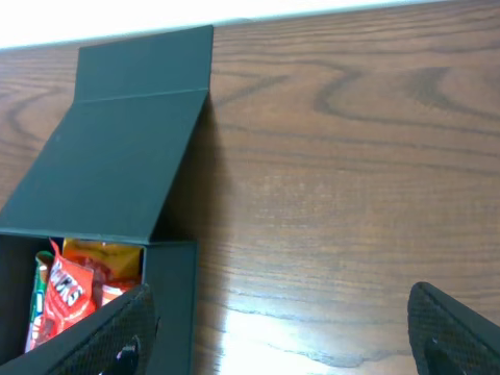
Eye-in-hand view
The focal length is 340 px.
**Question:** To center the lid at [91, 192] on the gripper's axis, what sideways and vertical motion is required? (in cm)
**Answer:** You'd move 18.6 centimeters left and 7.3 centimeters down.

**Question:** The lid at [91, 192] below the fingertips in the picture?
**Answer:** No.

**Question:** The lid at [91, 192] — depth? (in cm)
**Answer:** The lid at [91, 192] sits about 33.3 centimeters away.

